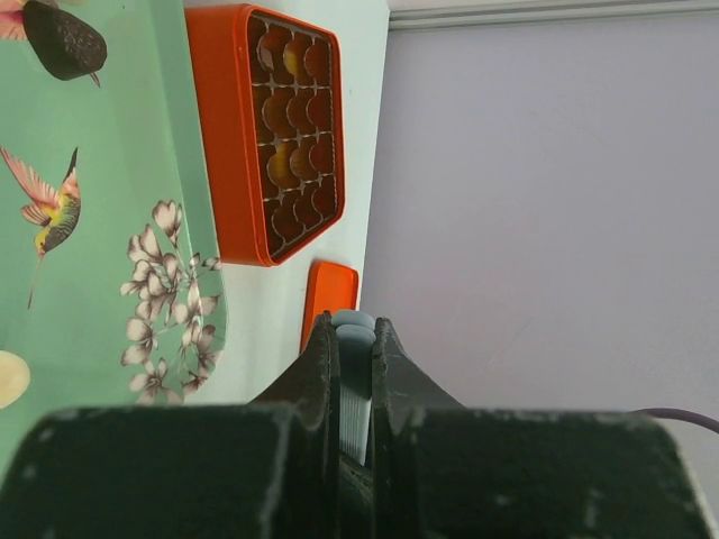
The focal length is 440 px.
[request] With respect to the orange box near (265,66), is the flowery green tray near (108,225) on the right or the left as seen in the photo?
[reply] Left
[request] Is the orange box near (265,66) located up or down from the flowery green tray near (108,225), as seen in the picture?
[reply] Up
